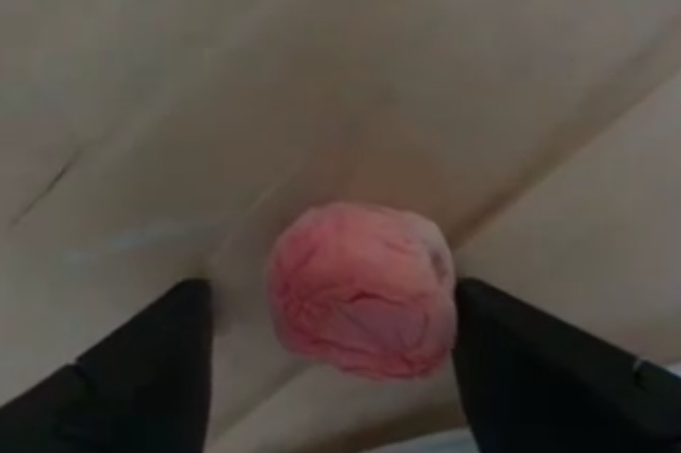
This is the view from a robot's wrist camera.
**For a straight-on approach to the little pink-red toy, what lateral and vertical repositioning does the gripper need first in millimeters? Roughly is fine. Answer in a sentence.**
I'd say 1 mm to the right and 17 mm up.

